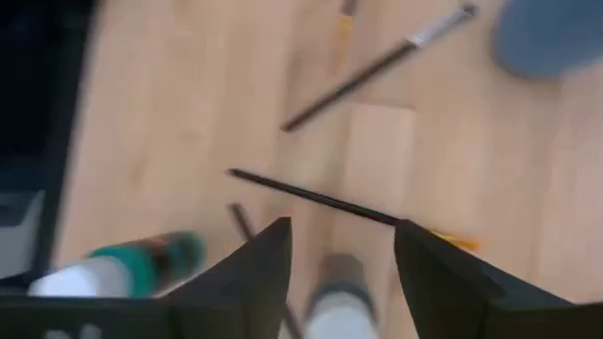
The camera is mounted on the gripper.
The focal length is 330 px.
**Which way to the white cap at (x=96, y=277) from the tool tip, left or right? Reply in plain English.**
From the hand's current position, the white cap at (x=96, y=277) is to the left.

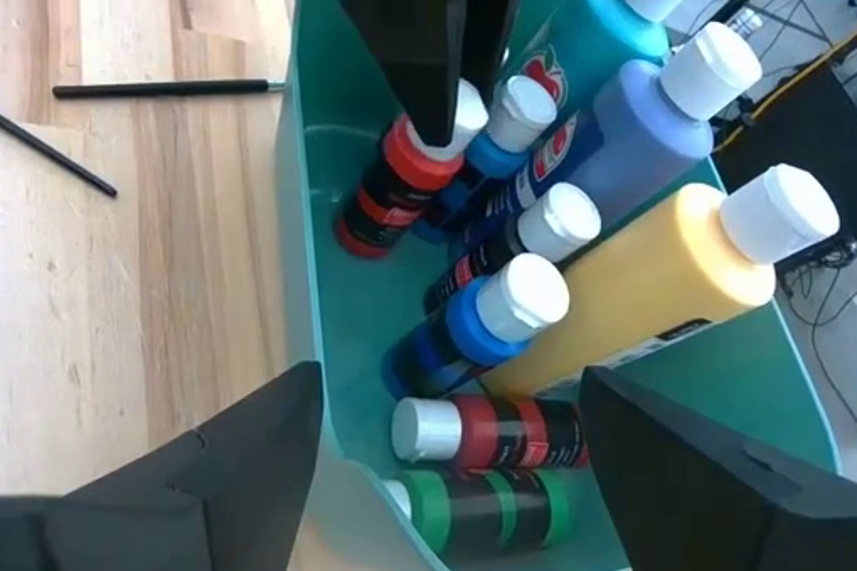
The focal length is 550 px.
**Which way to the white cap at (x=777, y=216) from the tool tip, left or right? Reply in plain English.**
From the hand's current position, the white cap at (x=777, y=216) is to the right.

